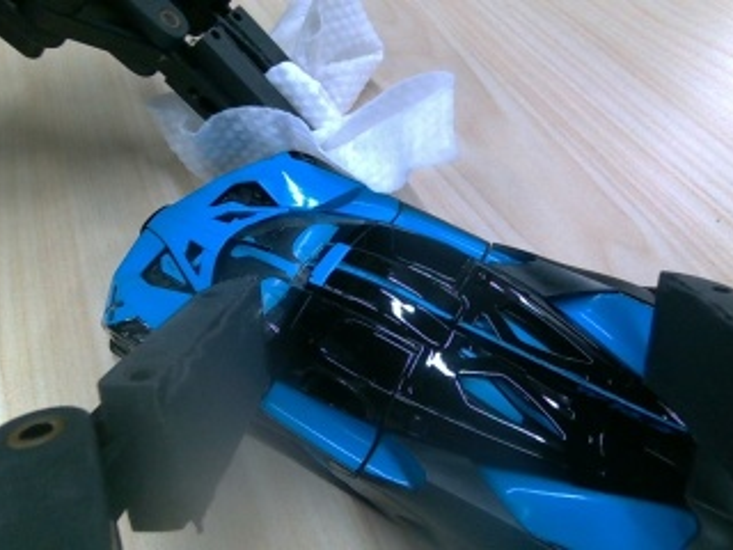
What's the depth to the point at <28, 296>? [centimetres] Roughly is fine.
Estimated at 15 cm.
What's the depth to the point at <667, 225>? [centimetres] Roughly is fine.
Estimated at 15 cm.
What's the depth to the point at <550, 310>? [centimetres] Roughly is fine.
Estimated at 10 cm.
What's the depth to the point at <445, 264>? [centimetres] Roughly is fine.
Estimated at 11 cm.
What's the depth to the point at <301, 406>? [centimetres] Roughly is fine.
Estimated at 10 cm.
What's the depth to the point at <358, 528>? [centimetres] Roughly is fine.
Estimated at 11 cm.
